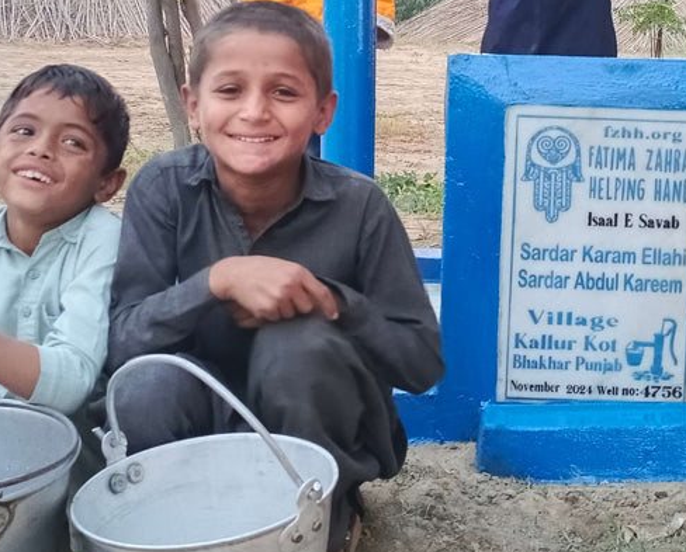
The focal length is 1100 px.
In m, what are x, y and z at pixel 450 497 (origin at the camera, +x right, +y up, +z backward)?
(0.26, -0.54, -2.69)

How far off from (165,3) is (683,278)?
15.7 ft

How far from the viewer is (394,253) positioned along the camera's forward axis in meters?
2.13

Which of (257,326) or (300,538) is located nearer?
(300,538)

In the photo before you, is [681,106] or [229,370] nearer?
[229,370]

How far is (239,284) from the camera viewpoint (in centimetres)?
193

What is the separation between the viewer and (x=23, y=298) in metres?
2.19

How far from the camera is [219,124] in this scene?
2.04 m

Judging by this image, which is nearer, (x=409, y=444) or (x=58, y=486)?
(x=58, y=486)

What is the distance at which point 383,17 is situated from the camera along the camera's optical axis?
3788 millimetres

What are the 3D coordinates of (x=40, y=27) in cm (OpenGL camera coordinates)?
(-531, 440, -1963)

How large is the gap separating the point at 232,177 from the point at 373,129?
3.02ft

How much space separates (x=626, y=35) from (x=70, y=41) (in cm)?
996

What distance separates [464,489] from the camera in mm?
2728

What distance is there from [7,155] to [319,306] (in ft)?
2.31

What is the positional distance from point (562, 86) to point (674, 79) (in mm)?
276

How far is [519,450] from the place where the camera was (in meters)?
2.76

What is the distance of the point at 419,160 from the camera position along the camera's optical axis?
828 centimetres

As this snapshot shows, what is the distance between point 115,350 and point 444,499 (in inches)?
39.1

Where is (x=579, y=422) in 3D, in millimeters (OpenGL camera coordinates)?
(596, -367, -2752)

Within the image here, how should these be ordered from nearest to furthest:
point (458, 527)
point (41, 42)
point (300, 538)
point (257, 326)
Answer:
point (300, 538), point (257, 326), point (458, 527), point (41, 42)

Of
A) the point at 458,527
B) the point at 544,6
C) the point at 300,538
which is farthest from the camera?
the point at 544,6

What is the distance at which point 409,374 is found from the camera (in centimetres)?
209
